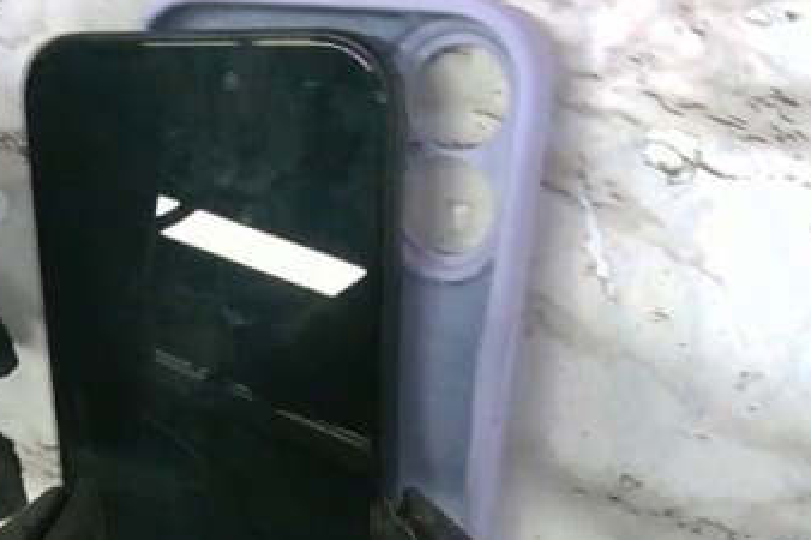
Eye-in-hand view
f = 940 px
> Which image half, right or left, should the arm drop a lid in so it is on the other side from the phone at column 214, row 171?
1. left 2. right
2
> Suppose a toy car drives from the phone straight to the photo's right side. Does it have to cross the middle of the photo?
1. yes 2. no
1
